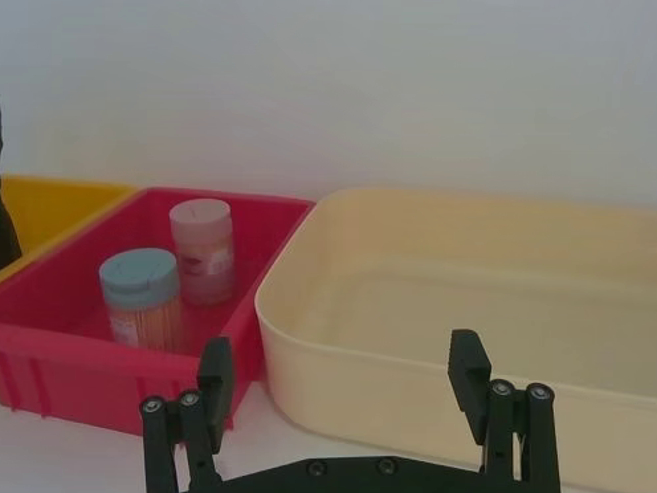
lens-to-tub at 423,402 distance ... 29.2 centimetres
distance from camera to point 599,325 ... 43.2 centimetres
farther object (point 88,430 | point 133,211) ... point 133,211
which nearer point 448,290 vs point 84,484 ... point 84,484
distance from camera to point 163,231 ... 50.5 centimetres
3D dist the tub at 423,402 to point 448,290 ... 19.6 centimetres
depth reading for point 443,312 ... 44.9 centimetres
distance point 84,484 to point 599,325 ... 39.5 centimetres
